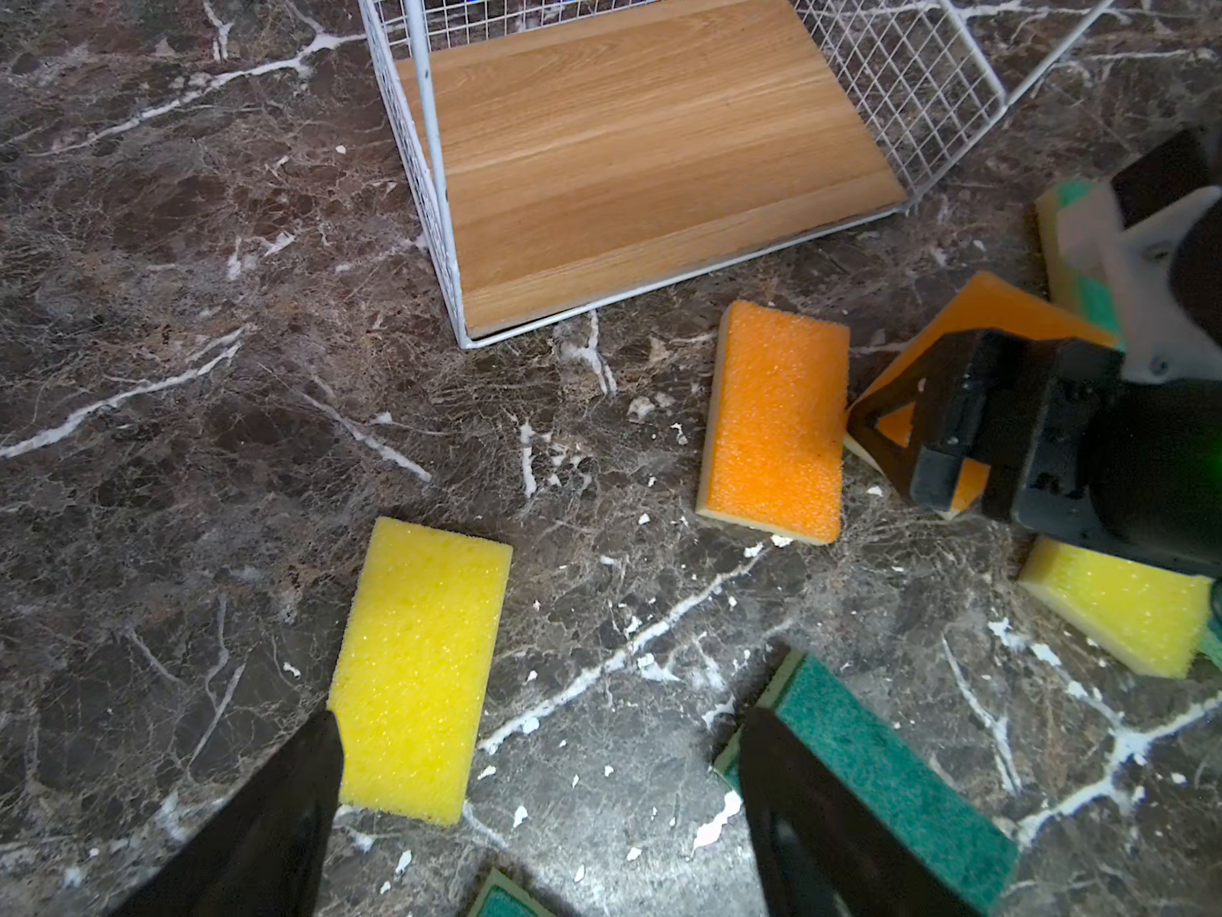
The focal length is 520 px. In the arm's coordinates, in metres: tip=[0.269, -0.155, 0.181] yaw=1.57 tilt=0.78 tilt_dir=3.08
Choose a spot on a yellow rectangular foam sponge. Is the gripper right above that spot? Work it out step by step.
Yellow rectangular foam sponge: pixel (421, 675)
Going straight down, the gripper lands at: (510, 665)
Gap right in the picture ≈ -0.040 m
Gap up in the picture ≈ -0.002 m
Picture right, in the arm's axes = (cos(yaw), sin(yaw)) = (cos(1.57), sin(1.57)) = (0.001, 1.000)
Picture up, in the arm's axes = (-sin(yaw), cos(yaw)) = (-1.000, 0.001)
Move = gap right × picture right + gap up × picture up = -0.040 × (0.001, 1.000) + (-0.002) × (-1.000, 0.001) = (0.002, -0.040) m
Target = tip + move = (0.269, -0.155) + (0.002, -0.040) = (0.271, -0.195) m
Distance to move = √(0.002² + (-0.040)²) = 0.040 m
Lined up (within 0.02 m)? 0.040 ≥ 0.02, so no
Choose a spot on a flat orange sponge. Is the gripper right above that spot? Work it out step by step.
Flat orange sponge: pixel (773, 421)
Going straight down, the gripper lands at: (510, 665)
Gap right in the picture ≈ 0.140 m
Gap up in the picture ≈ 0.114 m
Picture right, in the arm's axes = (cos(yaw), sin(yaw)) = (cos(1.57), sin(1.57)) = (0.001, 1.000)
Picture up, in the arm's axes = (-sin(yaw), cos(yaw)) = (-1.000, 0.001)
Move = gap right × picture right + gap up × picture up = 0.140 × (0.001, 1.000) + 0.114 × (-1.000, 0.001) = (-0.114, 0.140) m
Target = tip + move = (0.269, -0.155) + (-0.114, 0.140) = (0.155, -0.015) m
Distance to move = √((-0.114)² + 0.140²) = 0.181 m
Lined up (within 0.02 m)? 0.181 ≥ 0.02, so no
